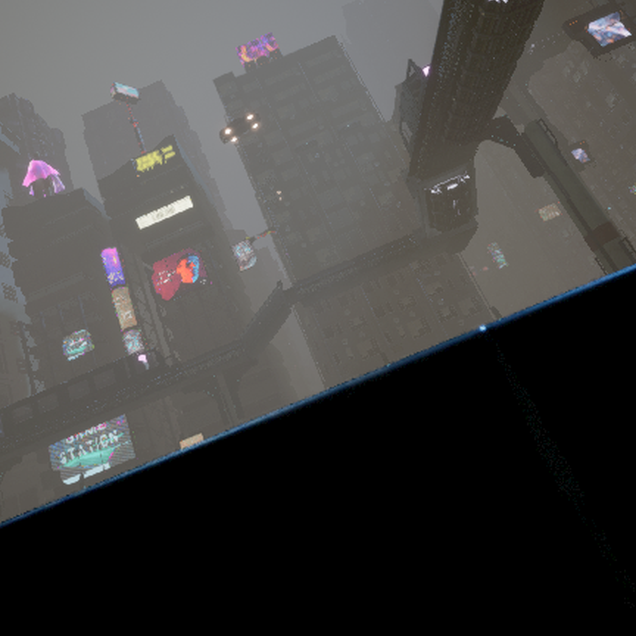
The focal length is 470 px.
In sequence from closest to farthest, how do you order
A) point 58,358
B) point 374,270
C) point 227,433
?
point 227,433
point 374,270
point 58,358

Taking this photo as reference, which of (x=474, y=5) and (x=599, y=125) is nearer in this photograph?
(x=474, y=5)

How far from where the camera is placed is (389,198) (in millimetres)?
55549

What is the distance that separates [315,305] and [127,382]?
21.6 meters

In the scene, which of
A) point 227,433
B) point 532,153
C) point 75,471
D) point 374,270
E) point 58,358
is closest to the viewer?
point 227,433

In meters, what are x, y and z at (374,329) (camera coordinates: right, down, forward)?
(6.20, 1.08, 53.91)

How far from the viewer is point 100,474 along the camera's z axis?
2109 inches

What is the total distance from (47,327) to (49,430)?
62.4 ft

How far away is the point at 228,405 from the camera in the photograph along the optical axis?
147 feet

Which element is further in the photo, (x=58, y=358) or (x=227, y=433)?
(x=58, y=358)

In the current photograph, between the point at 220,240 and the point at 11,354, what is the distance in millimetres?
34113

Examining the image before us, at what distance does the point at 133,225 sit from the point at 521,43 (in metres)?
48.7

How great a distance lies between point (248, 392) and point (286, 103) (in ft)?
125

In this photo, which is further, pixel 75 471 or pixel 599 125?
pixel 599 125

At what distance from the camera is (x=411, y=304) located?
178 ft

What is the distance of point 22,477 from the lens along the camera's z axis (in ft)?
197

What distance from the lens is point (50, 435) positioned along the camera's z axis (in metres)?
43.7

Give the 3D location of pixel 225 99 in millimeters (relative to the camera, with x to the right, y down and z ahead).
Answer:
(-12359, -29426, 60129)

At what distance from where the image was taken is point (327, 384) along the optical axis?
5605 centimetres

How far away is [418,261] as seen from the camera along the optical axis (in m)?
49.5

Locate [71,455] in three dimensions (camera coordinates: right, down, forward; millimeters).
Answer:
(-27972, 15502, 52616)

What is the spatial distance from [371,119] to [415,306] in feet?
82.4

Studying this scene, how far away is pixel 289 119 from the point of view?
60.4 meters
